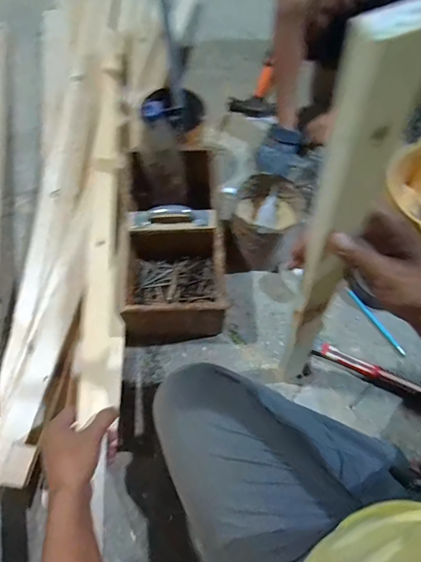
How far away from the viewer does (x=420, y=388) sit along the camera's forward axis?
640 millimetres

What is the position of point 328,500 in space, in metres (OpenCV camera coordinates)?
(0.158, 0.296, 0.474)

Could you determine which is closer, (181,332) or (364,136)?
(364,136)

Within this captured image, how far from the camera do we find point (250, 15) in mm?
1230

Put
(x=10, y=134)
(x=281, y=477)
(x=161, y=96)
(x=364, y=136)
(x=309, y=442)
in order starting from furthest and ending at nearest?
(x=10, y=134) > (x=161, y=96) > (x=309, y=442) > (x=281, y=477) > (x=364, y=136)

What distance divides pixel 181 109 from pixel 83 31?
48.9cm

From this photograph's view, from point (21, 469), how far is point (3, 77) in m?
0.944

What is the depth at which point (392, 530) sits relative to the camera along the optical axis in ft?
0.998

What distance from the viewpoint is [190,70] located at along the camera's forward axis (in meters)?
1.084

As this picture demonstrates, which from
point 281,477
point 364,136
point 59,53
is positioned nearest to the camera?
point 364,136

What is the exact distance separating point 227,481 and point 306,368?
10.89 inches

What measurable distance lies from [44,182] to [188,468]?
65.0 cm

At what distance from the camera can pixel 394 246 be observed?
295 mm

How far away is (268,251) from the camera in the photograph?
66.8 centimetres

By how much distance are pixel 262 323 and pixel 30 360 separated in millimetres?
409

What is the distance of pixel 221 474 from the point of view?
45.9 centimetres

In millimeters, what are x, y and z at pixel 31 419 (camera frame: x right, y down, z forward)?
(-262, 206, 542)

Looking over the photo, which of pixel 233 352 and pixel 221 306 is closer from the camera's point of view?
pixel 221 306

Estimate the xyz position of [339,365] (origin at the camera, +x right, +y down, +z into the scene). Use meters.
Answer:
(0.238, 0.157, 0.668)

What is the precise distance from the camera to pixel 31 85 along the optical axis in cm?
98.3

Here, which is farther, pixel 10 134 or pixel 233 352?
pixel 10 134

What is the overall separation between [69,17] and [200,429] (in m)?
1.145

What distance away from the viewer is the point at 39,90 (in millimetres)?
966
